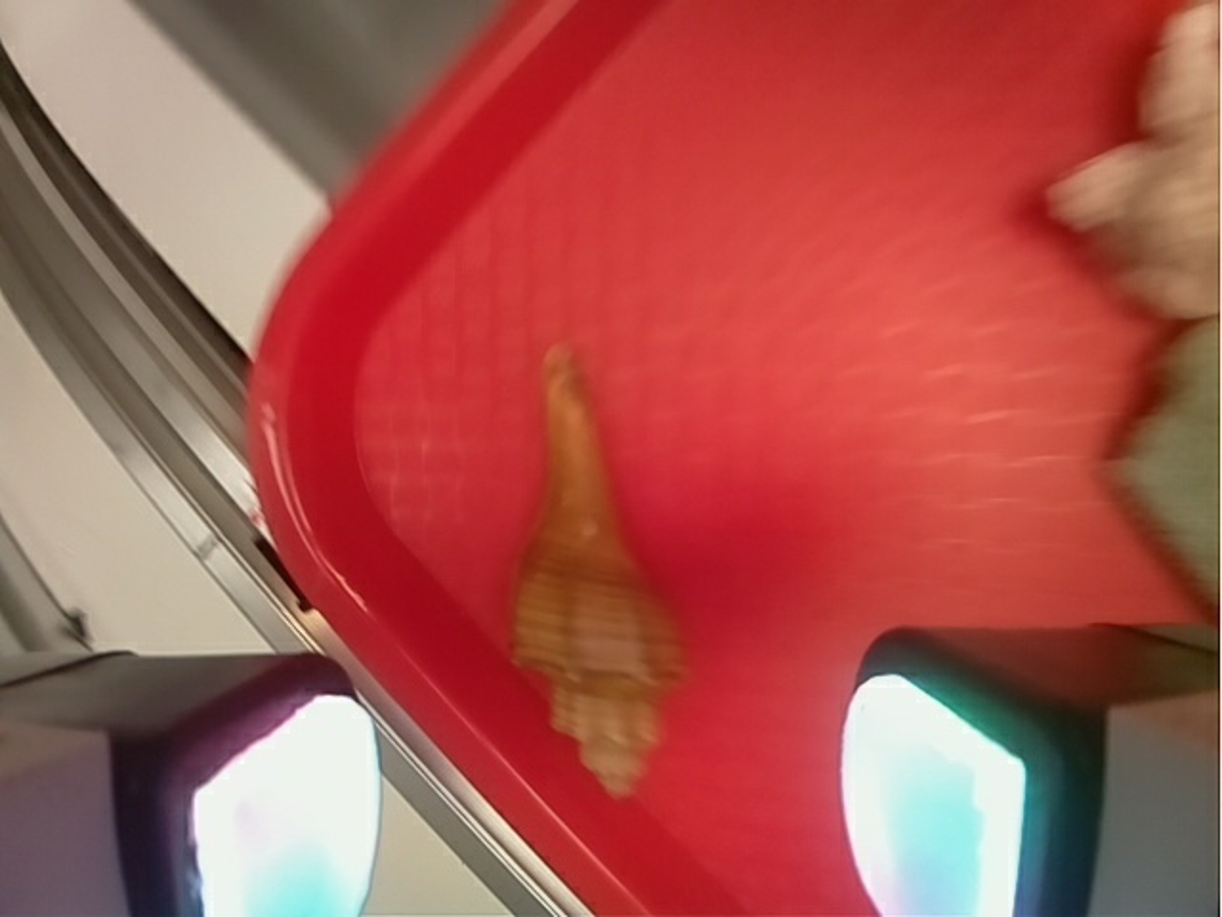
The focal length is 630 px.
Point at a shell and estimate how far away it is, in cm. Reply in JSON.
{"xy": [592, 625], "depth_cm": 10.6}
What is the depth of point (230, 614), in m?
0.160
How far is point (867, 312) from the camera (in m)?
0.118
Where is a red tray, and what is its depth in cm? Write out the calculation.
Position in the image: (867, 386)
Endpoints: (252, 457), (1106, 457)
Size in the image = 1106 - 252 = 854 px
Physical size ≈ 16.7 cm
Distance = focal length · physical size / size in the image = 630 · 16.7 / 854 = 12.3 cm
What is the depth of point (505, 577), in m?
0.138
